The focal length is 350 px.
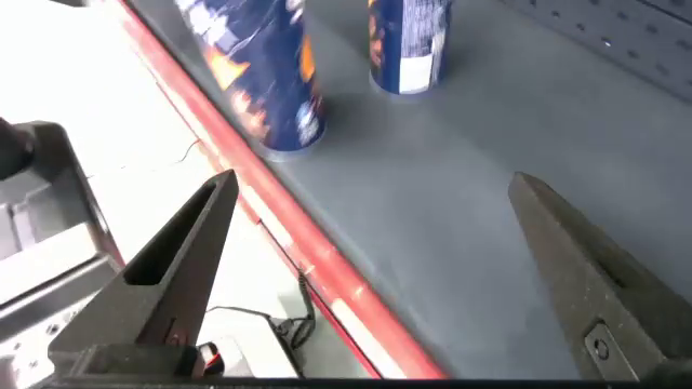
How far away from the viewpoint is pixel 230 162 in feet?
1.037

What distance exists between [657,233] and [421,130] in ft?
0.579

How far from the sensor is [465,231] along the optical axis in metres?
0.250

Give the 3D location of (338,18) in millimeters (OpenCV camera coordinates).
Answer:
(-4, -189, 374)

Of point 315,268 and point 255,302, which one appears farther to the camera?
point 255,302

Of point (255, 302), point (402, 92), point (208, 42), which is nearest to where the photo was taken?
point (208, 42)

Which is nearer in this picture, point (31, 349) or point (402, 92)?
point (402, 92)

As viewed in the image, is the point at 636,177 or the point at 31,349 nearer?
the point at 636,177

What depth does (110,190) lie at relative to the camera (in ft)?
4.824

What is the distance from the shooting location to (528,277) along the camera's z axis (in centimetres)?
23.1

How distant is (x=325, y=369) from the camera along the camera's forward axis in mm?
1024

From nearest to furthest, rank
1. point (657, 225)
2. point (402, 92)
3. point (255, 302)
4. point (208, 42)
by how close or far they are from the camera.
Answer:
point (208, 42), point (657, 225), point (402, 92), point (255, 302)

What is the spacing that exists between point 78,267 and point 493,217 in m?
0.452

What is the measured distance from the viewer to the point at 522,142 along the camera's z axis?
281mm

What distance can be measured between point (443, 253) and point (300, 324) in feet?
3.010

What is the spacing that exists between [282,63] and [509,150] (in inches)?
7.29

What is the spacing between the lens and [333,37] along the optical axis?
1.186 feet

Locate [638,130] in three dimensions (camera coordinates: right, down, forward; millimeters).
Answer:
(232, -53, 276)

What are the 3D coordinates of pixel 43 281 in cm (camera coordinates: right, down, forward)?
(-34.1, 9.6, 40.7)

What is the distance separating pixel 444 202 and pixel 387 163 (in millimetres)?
54

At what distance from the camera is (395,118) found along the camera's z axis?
0.303 m

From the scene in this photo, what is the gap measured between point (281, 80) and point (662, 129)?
292 mm

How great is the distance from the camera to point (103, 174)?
1.502m
